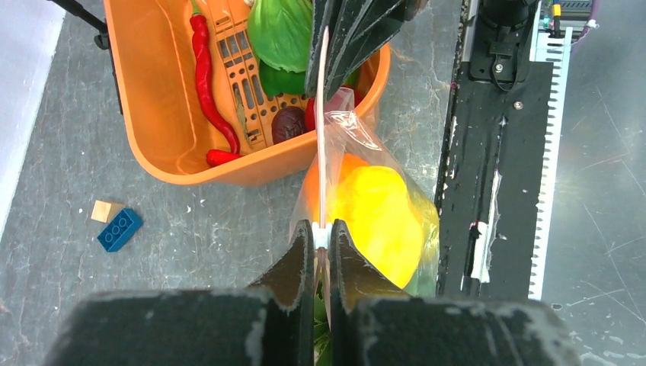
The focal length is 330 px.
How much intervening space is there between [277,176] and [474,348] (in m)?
0.41

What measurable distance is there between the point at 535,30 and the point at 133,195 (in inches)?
24.83

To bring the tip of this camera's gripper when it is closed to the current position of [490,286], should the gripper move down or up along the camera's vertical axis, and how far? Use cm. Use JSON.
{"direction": "down", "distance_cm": 10.5}

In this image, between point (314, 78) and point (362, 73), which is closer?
point (314, 78)

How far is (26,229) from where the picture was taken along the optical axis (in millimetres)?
558

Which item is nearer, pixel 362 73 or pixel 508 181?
pixel 362 73

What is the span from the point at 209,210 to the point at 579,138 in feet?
1.65

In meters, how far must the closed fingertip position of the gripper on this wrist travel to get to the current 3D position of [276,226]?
0.33

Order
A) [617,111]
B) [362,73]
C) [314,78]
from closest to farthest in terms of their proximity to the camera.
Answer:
[314,78]
[362,73]
[617,111]

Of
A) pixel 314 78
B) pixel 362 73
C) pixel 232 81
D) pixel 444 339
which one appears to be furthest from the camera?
pixel 232 81

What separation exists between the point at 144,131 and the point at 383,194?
279mm

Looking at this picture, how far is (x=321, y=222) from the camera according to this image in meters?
0.14

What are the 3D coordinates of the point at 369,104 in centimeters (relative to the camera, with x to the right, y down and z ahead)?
(3.6, -6.9, 28.5)

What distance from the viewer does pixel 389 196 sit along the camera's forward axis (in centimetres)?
20.7

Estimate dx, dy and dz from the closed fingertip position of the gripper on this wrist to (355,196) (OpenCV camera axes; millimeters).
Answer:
(19, -11, 55)

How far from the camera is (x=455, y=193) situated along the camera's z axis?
16.56 inches

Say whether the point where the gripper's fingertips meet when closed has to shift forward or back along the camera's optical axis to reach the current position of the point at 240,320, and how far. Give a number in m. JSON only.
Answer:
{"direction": "back", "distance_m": 0.118}

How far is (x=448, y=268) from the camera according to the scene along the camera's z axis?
41.0 cm

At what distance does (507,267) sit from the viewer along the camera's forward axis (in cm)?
39.3

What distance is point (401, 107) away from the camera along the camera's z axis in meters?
0.45

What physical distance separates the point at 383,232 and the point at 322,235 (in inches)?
3.34

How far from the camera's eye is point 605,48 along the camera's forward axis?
1.331ft

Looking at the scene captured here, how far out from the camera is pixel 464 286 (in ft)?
1.32

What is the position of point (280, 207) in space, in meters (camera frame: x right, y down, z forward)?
(-0.067, 0.032, 0.468)

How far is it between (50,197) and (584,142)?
0.81m

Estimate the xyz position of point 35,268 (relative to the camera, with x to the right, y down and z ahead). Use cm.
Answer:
(-48.7, 13.9, 54.2)

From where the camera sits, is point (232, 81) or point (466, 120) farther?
point (232, 81)
